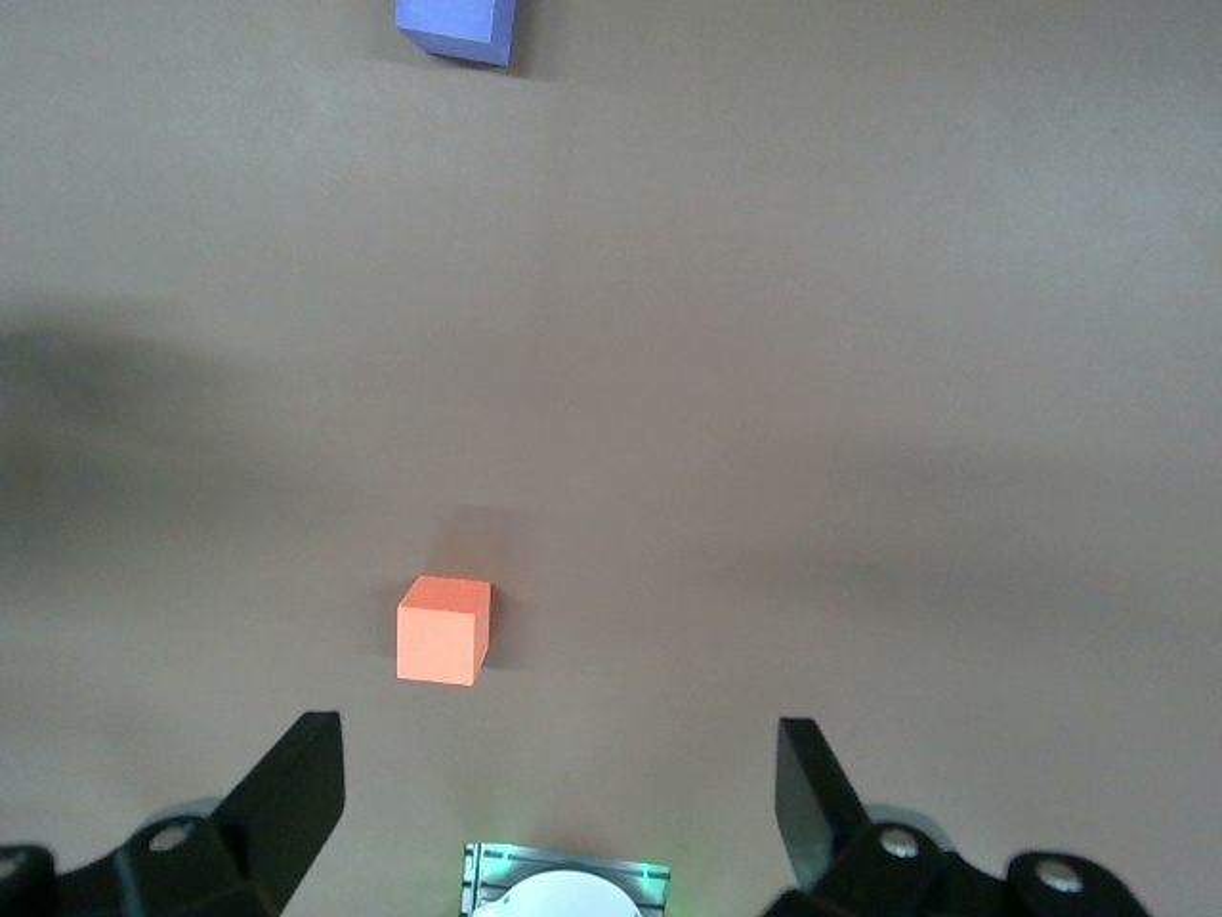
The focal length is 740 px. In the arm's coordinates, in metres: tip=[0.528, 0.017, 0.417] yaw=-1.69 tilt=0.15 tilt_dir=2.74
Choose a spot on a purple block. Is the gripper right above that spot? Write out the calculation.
Purple block: pixel (459, 29)
Spot straight below the gripper: (618, 397)
Gap right in the picture ≈ -0.092 m
Gap up in the picture ≈ 0.239 m
Picture right, in the arm's axes = (cos(yaw), sin(yaw)) = (cos(-1.69), sin(-1.69)) = (-0.119, -0.993)
Picture up, in the arm's axes = (-sin(yaw), cos(yaw)) = (0.993, -0.119)
Move = gap right × picture right + gap up × picture up = -0.092 × (-0.119, -0.993) + 0.239 × (0.993, -0.119) = (0.248, 0.063) m
New position = tip + move = (0.528, 0.017) + (0.248, 0.063) = (0.776, 0.080) m
Length of the move = √(0.248² + 0.063²) = 0.256 m
Lined up (within 0.02 m)? 0.256 ≥ 0.02, so no
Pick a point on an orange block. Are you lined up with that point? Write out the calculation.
Orange block: pixel (443, 629)
Spot straight below the gripper: (618, 397)
Gap right in the picture ≈ -0.135 m
Gap up in the picture ≈ -0.169 m
Picture right, in the arm's axes = (cos(yaw), sin(yaw)) = (cos(-1.69), sin(-1.69)) = (-0.119, -0.993)
Picture up, in the arm's axes = (-sin(yaw), cos(yaw)) = (0.993, -0.119)
Move = gap right × picture right + gap up × picture up = -0.135 × (-0.119, -0.993) + (-0.169) × (0.993, -0.119) = (-0.152, 0.154) m
New position = tip + move = (0.528, 0.017) + (-0.152, 0.154) = (0.376, 0.171) m
Length of the move = √((-0.152)² + 0.154²) = 0.216 m
Lined up (within 0.02 m)? 0.216 ≥ 0.02, so no
